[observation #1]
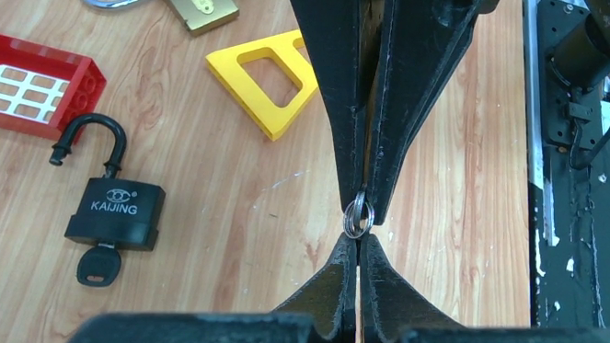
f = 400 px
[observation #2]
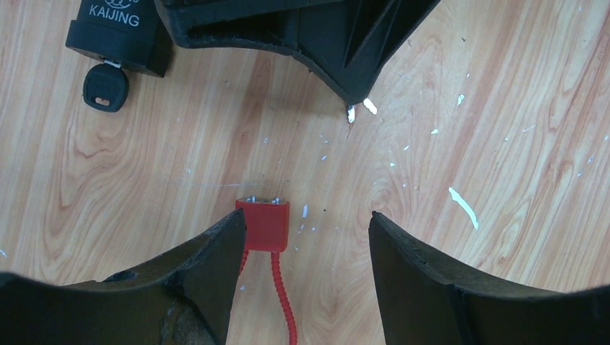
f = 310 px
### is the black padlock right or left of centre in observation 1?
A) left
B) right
A)

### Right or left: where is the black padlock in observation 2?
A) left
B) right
A)

